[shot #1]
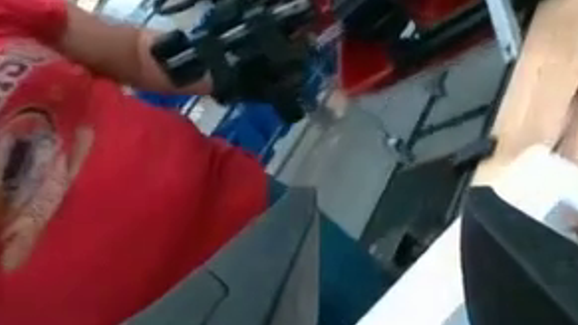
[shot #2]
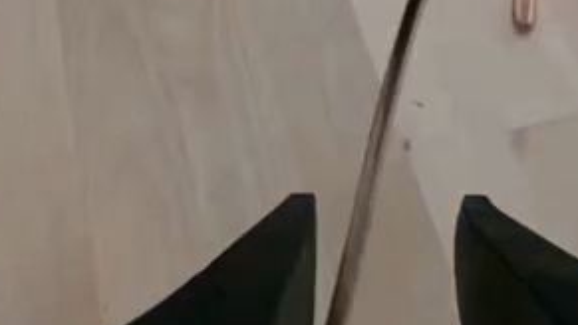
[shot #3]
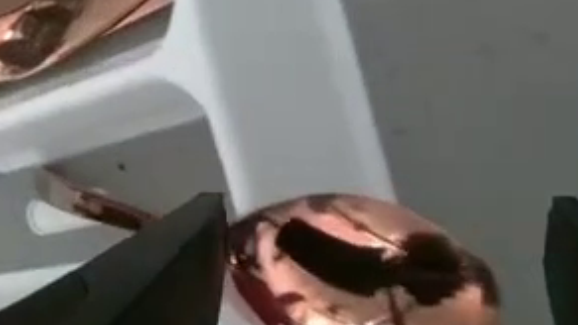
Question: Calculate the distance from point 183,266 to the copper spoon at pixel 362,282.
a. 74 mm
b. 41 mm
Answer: b.

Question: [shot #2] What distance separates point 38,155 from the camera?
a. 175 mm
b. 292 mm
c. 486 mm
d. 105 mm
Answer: b.

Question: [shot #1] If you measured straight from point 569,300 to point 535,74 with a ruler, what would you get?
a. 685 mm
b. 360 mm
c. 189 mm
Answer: a.

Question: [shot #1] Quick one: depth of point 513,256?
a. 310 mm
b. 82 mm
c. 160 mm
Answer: b.

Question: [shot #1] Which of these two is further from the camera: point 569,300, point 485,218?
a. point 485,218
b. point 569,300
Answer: a.

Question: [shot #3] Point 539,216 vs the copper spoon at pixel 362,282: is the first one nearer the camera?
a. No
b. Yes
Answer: a.

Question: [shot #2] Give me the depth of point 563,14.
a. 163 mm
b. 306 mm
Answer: b.

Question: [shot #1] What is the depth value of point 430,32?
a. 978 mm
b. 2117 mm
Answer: a.

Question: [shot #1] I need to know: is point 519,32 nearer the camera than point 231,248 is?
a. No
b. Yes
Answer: a.

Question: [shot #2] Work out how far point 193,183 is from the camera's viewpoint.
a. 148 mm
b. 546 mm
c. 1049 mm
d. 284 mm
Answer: d.

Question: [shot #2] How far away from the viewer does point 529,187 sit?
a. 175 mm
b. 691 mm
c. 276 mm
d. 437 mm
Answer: c.

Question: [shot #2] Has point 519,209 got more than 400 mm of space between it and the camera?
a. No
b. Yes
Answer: a.

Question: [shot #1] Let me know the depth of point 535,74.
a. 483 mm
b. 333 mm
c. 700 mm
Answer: c.

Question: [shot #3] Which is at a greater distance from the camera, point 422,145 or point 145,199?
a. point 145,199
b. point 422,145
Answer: a.

